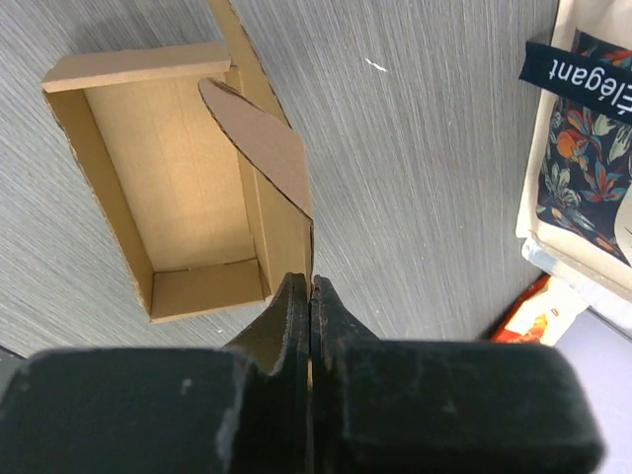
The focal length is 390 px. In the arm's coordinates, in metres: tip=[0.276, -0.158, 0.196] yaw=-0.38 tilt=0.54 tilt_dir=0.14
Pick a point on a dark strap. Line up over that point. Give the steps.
Dark strap: pixel (593, 83)
Where the gripper would land: (198, 140)
Error right in the image: about 0.319 m
Error up in the image: about 0.021 m
Image right, in the arm's axes = (cos(yaw), sin(yaw)) = (cos(-0.38), sin(-0.38)) = (0.929, -0.371)
Image up, in the arm's axes = (-sin(yaw), cos(yaw)) = (0.371, 0.929)
Move = error right * image right + error up * image up = 0.319 * (0.929, -0.371) + 0.021 * (0.371, 0.929) = (0.304, -0.099) m
New position = tip + move = (0.276, -0.158) + (0.304, -0.099) = (0.580, -0.257) m
Length of the move = sqrt(0.304^2 + (-0.099)^2) = 0.320 m
Already lined up (within 0.02 m)? 0.320 >= 0.02, so no
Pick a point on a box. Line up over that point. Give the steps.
Box: pixel (196, 173)
Where the gripper would land: (198, 140)
Error right in the image: about -0.006 m
Error up in the image: about -0.025 m
Image right, in the arm's axes = (cos(yaw), sin(yaw)) = (cos(-0.38), sin(-0.38)) = (0.929, -0.371)
Image up, in the arm's axes = (-sin(yaw), cos(yaw)) = (0.371, 0.929)
Move = error right * image right + error up * image up = -0.006 * (0.929, -0.371) + (-0.025) * (0.371, 0.929) = (-0.015, -0.021) m
New position = tip + move = (0.276, -0.158) + (-0.015, -0.021) = (0.261, -0.179) m
Length of the move = sqrt((-0.015)^2 + (-0.021)^2) = 0.026 m
Already lined up (within 0.02 m)? 0.026 >= 0.02, so no
